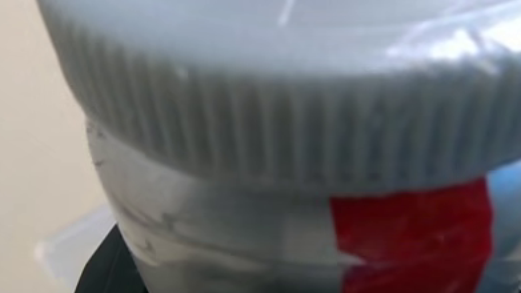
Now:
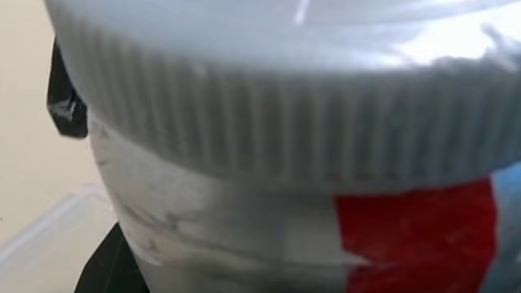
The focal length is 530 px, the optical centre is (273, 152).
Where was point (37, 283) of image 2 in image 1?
hidden
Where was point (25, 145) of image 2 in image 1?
hidden
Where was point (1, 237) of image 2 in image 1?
hidden
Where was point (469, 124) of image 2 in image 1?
on the gripper
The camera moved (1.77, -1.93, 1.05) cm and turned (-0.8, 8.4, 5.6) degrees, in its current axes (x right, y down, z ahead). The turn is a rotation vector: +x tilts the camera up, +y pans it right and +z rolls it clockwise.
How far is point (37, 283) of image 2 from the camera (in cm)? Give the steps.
Match in image 1: hidden, so can't triangulate
Estimated depth ≈ 22.8 cm
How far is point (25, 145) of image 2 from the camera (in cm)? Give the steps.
Match in image 1: hidden, so can't triangulate
Estimated depth ≈ 29.2 cm
